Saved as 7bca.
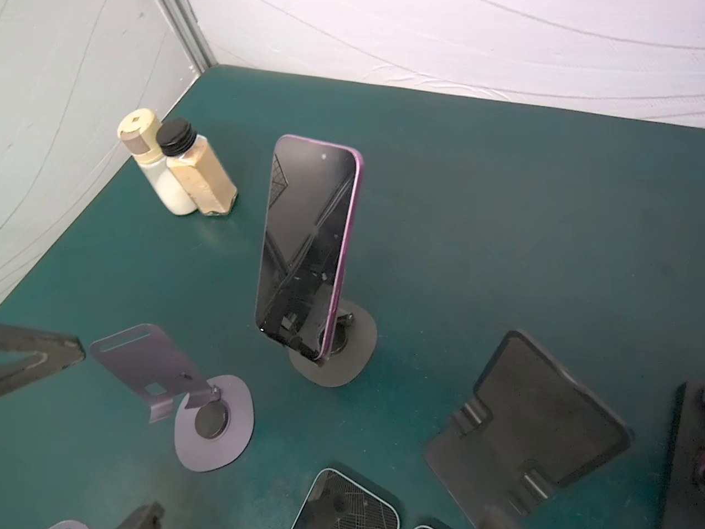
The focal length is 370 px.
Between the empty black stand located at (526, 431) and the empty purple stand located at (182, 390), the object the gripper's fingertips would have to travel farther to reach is the empty purple stand.
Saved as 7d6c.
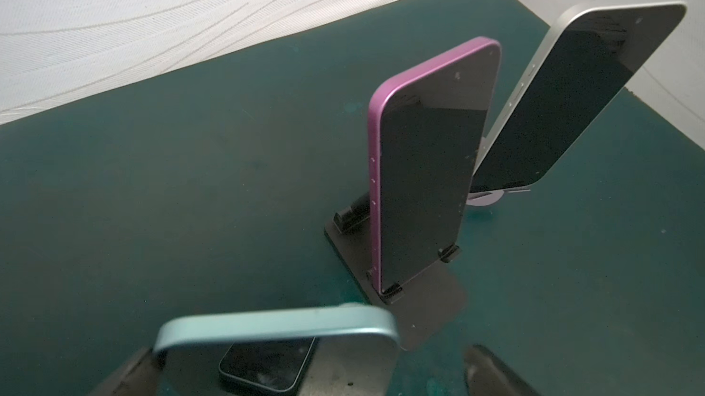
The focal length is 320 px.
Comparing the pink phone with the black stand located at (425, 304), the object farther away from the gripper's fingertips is the black stand.
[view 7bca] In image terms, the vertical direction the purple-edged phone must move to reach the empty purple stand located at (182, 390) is down.
